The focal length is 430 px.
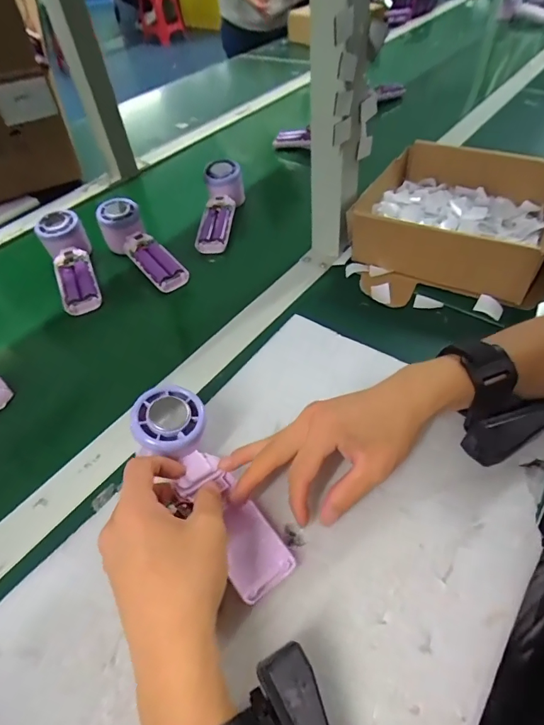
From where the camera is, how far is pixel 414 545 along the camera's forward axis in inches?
12.07

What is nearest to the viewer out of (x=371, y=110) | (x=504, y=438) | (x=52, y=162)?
(x=504, y=438)

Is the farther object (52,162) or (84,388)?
(52,162)

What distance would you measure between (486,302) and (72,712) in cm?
49.1

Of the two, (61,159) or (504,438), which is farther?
(61,159)

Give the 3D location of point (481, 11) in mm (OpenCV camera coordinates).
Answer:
(958, -1605, 1957)

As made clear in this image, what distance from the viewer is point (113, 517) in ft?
0.874

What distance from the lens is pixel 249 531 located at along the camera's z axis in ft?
1.051

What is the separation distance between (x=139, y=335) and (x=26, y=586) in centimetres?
33.3

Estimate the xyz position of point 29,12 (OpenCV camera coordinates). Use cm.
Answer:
(-36.9, -53.3, 65.4)

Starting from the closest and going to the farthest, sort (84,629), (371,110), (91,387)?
1. (84,629)
2. (371,110)
3. (91,387)

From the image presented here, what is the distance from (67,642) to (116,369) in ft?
1.175

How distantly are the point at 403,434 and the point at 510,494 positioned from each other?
106 millimetres

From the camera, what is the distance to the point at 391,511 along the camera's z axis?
0.322 m

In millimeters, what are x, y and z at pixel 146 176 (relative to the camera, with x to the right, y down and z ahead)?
(-226, -335, 773)

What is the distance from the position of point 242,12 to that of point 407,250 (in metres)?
1.349

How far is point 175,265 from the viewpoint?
0.540 meters

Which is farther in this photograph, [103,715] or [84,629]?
[84,629]

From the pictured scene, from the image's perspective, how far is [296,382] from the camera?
41.1 centimetres

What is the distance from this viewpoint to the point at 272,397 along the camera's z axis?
1.331 feet

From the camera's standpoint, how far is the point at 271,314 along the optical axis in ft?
1.625

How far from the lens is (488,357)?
0.328m

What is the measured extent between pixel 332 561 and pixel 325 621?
0.038 metres
